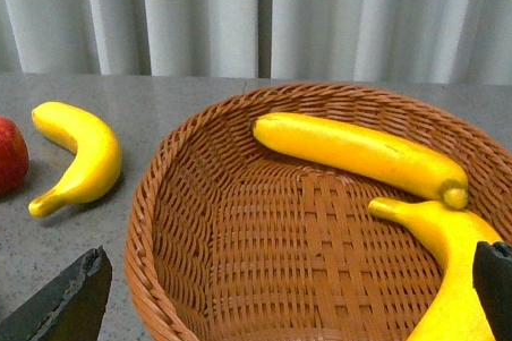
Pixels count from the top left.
offset from gripper axis to the apple basket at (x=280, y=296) ... Right by 1.6cm, down by 14.8cm.
axial distance tip to the apple basket ... 12.4cm.
